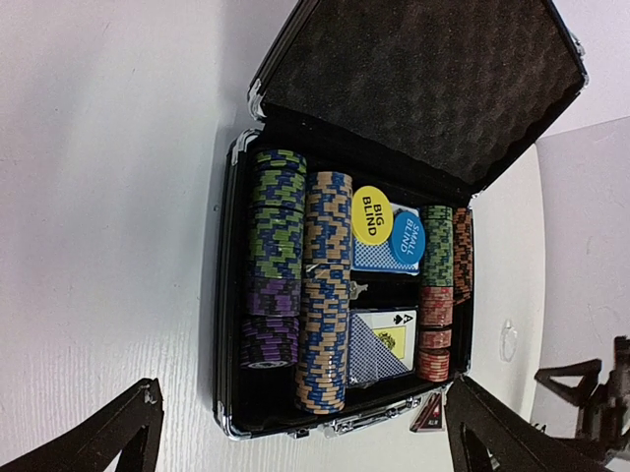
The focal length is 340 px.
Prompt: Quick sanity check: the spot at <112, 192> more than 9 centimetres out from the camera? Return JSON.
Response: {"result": true}

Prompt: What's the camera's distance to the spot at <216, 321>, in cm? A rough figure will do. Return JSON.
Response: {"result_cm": 21}

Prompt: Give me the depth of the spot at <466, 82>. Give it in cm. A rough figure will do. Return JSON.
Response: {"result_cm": 24}

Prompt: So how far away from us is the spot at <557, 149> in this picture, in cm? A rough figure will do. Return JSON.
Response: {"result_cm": 69}

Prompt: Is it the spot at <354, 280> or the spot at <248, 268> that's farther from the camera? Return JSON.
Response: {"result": "spot at <354, 280>"}

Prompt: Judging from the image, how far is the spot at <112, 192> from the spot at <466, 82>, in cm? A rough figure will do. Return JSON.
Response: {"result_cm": 29}

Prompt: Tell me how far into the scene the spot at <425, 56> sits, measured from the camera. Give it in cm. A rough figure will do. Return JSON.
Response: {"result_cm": 22}

